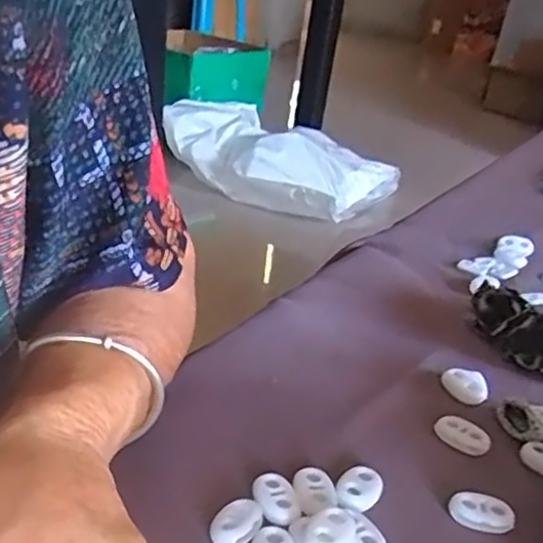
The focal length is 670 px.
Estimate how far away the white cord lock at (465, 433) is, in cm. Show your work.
Edges: (435, 421), (489, 449)
True size ≈ 2.6 cm
Size in pixels = √((489 − 435)² + (449 − 421)²) = 61 px
Distance from the camera = focal length × true size / size in pixels = 670 × 2.6 / 61 = 28.6 cm
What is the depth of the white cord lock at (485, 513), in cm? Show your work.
Edges: (447, 505), (515, 522)
True size ≈ 2.6 cm
Size in pixels = √((515 − 447)² + (522 − 505)²) = 70 px
Distance from the camera = focal length × true size / size in pixels = 670 × 2.6 / 70 = 24.9 cm
